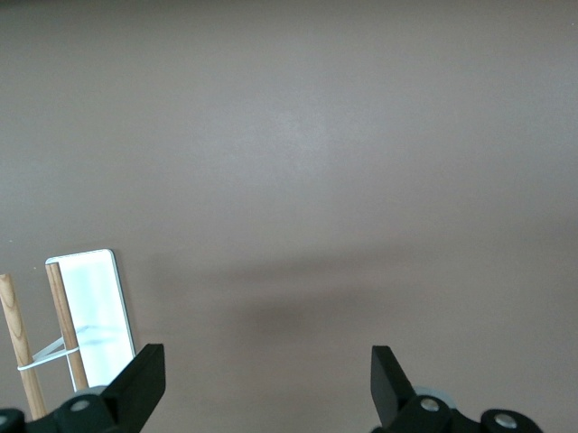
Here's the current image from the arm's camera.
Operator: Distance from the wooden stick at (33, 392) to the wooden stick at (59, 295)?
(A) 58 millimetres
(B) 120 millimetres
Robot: B
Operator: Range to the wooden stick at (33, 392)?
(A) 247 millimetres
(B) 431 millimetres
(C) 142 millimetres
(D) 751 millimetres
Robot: B
